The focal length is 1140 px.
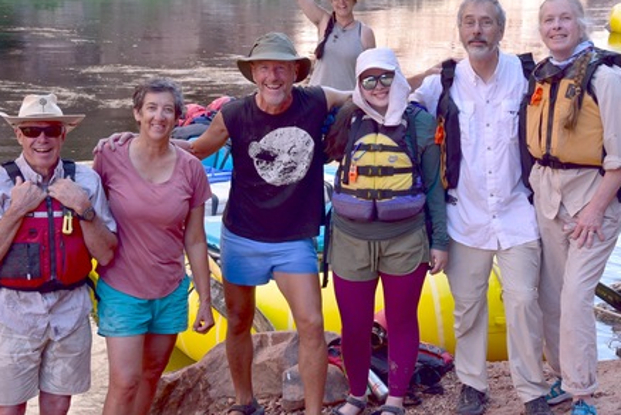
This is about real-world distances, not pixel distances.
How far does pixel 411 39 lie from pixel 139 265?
678 inches

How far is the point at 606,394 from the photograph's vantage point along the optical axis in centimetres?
445

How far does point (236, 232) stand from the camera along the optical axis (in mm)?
4080

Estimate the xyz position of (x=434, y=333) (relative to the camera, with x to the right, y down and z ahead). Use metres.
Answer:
(0.61, 0.62, 5.67)

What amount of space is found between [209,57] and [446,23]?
6689 mm

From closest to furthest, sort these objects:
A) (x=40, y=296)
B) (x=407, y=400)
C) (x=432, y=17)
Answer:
(x=40, y=296)
(x=407, y=400)
(x=432, y=17)

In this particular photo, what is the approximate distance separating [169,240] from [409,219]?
2.70 feet

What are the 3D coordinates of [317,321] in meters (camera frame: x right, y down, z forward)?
(0.02, 0.40, 4.01)

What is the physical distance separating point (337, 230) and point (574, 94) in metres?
0.95

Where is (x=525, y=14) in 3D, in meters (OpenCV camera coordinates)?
(4.74, -4.26, 25.17)

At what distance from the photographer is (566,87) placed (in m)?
3.68

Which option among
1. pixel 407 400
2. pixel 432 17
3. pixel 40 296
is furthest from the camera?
pixel 432 17

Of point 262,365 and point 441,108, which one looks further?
point 262,365

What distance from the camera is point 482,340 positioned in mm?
4109

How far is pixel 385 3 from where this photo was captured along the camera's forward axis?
26.5 metres

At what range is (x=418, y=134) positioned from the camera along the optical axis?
3931mm

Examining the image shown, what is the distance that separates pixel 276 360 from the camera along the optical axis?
187 inches

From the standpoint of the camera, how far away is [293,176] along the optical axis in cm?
399

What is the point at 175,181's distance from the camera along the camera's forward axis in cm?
380

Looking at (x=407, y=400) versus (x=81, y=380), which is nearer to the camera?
(x=81, y=380)

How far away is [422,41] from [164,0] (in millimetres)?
7639

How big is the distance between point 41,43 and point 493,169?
15.7 metres
